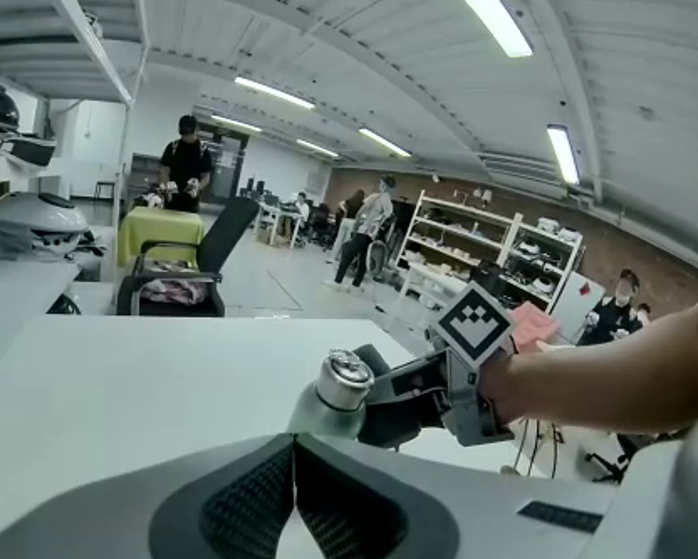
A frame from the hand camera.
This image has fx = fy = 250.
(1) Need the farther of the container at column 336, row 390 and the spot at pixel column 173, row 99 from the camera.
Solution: the spot at pixel column 173, row 99
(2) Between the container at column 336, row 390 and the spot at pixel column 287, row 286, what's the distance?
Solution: 2.99 m
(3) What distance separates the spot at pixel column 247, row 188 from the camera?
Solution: 4.98 m
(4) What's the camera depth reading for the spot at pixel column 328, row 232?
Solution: 5.44 m
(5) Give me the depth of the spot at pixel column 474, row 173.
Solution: 4.58 m
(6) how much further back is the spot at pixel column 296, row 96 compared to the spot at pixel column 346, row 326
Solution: 2.56 m
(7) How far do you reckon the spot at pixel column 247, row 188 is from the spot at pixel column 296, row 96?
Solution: 2.37 m
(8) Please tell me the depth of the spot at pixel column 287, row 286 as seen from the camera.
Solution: 3.11 m
